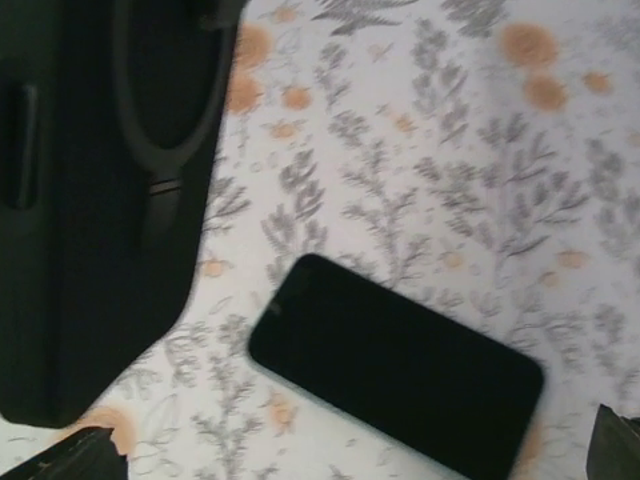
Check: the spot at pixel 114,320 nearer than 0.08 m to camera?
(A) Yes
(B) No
B
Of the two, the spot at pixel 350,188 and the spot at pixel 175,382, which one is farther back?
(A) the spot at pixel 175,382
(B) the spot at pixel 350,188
B
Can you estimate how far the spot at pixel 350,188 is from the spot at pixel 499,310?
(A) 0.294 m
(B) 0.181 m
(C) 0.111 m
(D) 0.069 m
C
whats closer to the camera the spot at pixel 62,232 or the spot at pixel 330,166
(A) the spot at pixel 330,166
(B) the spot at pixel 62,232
B
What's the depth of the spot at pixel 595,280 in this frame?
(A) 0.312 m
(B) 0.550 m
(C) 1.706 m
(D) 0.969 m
A
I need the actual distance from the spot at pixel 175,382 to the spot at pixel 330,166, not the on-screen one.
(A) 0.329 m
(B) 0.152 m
B
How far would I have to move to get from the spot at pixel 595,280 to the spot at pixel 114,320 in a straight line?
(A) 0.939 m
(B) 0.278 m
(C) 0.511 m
B
